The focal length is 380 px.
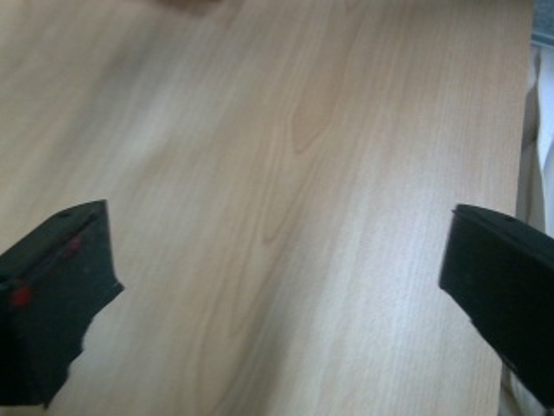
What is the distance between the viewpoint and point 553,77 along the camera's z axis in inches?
10.68

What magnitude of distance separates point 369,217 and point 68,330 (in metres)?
0.170

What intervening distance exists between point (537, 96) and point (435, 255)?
0.143 meters

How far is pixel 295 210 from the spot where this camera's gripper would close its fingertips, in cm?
9.7

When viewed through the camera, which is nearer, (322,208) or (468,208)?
(468,208)

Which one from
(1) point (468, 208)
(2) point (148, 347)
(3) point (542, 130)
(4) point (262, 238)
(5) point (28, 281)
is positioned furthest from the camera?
(3) point (542, 130)

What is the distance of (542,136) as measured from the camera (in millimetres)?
250

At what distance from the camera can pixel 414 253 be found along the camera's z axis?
208 millimetres

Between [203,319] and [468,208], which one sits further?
[203,319]

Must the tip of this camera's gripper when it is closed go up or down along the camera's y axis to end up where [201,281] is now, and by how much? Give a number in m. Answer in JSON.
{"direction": "down", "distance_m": 0.030}

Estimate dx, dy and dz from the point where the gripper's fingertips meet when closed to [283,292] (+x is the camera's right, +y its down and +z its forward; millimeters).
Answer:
(4, 35, 78)

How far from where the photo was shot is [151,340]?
176 mm

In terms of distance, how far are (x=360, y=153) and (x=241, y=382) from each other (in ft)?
0.468

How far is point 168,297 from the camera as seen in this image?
185mm

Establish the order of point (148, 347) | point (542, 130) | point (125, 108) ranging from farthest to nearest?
point (542, 130)
point (125, 108)
point (148, 347)

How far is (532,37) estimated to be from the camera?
287 millimetres

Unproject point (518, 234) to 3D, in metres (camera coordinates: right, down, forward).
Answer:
(0.049, 0.005, 0.081)

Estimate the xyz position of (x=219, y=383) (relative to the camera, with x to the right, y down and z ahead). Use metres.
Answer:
(-0.027, 0.082, 0.172)

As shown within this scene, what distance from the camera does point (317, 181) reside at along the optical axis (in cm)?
21.9

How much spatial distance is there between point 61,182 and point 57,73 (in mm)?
83

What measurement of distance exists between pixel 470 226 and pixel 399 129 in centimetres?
16.1

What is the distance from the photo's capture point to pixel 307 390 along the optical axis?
0.175 meters

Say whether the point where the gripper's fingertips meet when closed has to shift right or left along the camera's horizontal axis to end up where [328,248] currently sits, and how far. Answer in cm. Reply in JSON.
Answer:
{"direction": "right", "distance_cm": 2.8}

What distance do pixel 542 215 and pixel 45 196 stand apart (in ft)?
0.939

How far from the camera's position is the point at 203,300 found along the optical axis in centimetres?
18.6

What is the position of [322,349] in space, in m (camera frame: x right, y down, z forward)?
(0.022, 0.068, 0.183)

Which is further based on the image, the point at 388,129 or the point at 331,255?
the point at 388,129
